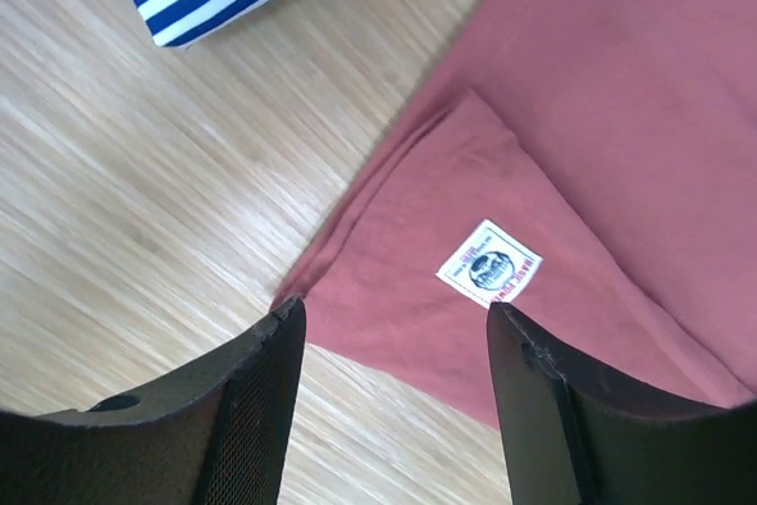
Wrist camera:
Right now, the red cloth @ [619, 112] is sixteen centimetres from the gripper tips.
